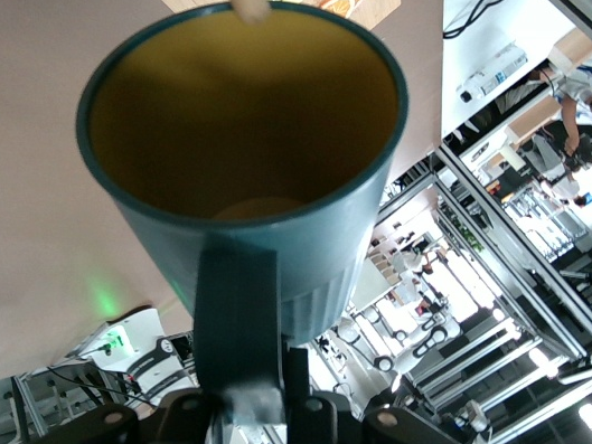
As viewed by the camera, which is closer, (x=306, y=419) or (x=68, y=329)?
(x=306, y=419)

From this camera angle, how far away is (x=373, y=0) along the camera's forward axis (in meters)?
0.588

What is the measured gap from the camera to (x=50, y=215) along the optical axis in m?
0.572

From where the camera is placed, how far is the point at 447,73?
1.059 m

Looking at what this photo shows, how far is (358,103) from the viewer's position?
0.136 m

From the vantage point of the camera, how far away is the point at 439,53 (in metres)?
0.914

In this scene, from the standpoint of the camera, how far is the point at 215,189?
17.9 cm

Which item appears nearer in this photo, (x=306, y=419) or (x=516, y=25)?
(x=306, y=419)

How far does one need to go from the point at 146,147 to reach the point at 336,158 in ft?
0.219

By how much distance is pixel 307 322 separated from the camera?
0.142m

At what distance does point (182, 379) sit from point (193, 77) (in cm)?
113.7

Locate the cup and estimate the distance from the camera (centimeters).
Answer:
(263,242), 9.7 centimeters

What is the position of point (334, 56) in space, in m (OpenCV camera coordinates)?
(0.012, -0.050, 0.132)

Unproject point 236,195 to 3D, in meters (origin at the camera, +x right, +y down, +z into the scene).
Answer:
(-0.025, -0.011, 0.186)

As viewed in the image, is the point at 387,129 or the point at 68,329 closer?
the point at 387,129

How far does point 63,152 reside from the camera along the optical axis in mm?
491

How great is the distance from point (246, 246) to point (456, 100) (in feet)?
4.413

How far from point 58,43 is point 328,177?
0.336m
